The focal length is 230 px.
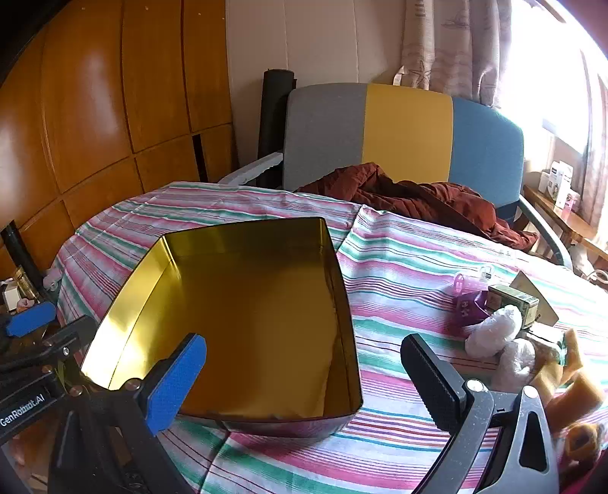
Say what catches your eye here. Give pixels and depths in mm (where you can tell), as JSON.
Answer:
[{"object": "tin", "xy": [258, 323], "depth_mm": 253}, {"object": "green box", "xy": [513, 300]}, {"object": "dark red garment", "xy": [418, 198], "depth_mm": 516}]

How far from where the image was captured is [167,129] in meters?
0.83

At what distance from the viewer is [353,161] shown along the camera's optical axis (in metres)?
0.89

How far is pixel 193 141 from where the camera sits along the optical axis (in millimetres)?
1012

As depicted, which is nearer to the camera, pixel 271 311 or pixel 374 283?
pixel 271 311

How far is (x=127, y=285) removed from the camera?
9.54 inches

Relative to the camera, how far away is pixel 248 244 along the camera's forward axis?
0.36 meters

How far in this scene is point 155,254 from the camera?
12.26 inches

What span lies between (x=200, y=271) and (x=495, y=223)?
0.70m

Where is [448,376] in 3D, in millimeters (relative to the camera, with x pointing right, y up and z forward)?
(55, -41, 68)

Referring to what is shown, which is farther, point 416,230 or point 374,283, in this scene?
point 416,230

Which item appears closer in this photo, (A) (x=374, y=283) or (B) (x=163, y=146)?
(A) (x=374, y=283)

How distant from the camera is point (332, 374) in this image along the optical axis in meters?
0.20

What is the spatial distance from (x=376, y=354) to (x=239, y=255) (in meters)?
0.24

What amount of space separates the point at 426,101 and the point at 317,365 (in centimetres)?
100.0

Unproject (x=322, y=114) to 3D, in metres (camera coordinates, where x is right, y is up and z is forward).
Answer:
(0.085, 0.657, 0.854)

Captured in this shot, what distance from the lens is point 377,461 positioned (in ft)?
0.43

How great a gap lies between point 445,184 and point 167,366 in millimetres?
667
